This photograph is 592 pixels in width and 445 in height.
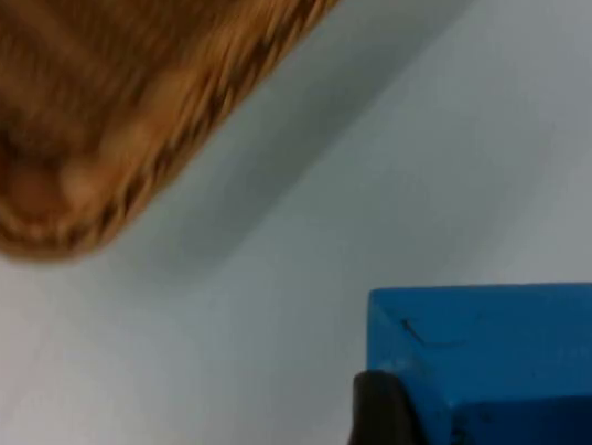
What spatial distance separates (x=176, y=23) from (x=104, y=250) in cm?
10.1

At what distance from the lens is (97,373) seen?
286 mm

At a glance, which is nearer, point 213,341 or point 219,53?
point 219,53

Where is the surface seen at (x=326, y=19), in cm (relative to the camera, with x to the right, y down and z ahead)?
(1.4, -9.5, 32.0)

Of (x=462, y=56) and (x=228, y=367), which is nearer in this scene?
(x=228, y=367)

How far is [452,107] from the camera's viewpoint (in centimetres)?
33.6

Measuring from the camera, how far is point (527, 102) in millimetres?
348

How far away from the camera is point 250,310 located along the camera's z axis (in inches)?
12.02

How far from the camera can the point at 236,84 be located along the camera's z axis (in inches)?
9.68

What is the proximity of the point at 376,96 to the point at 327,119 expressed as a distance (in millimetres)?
27

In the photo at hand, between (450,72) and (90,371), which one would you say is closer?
(90,371)

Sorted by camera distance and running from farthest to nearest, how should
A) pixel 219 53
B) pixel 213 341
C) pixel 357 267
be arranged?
1. pixel 357 267
2. pixel 213 341
3. pixel 219 53

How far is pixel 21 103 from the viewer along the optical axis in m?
0.27

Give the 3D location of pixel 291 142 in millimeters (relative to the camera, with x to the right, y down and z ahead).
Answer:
(-2, -37, 313)

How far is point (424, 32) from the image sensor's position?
1.092ft

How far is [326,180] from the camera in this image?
1.042ft

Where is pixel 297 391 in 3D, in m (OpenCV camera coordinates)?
(0.001, 0.078, 0.309)

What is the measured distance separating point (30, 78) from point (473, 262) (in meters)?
0.22

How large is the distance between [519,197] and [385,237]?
77 millimetres

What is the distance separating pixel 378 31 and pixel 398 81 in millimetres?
25

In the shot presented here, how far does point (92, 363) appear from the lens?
28.6 centimetres

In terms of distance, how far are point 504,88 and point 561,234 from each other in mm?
81

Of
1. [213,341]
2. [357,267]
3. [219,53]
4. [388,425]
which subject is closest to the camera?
[388,425]
